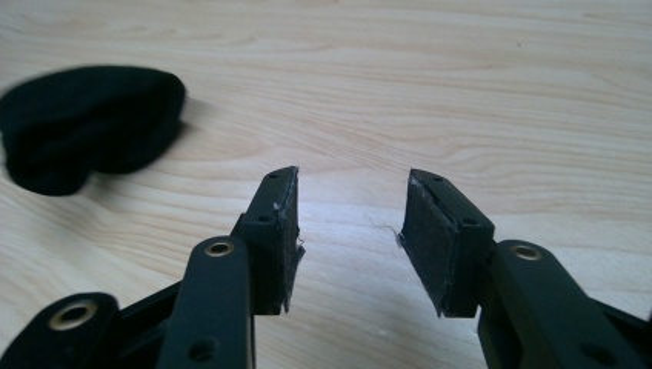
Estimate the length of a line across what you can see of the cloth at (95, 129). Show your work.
Actual span ≈ 6.0 cm
Endpoints: (85, 66), (102, 171)
Span in the image = √((102 − 85)² + (171 − 66)²) = 106 px
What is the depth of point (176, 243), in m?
0.159
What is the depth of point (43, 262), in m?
0.165
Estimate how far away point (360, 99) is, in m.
0.199
